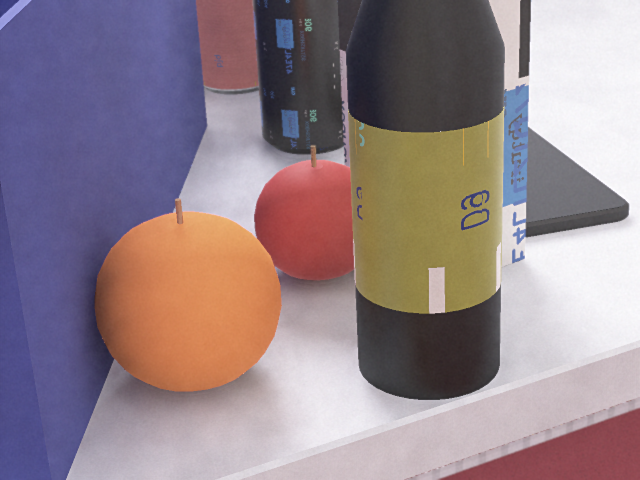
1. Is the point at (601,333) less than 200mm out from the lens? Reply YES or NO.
NO
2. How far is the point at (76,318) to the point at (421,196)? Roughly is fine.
Approximately 142mm.
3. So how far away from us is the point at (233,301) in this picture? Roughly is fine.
Roughly 477mm.
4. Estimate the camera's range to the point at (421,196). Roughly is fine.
The camera is 459mm from the point at (421,196).
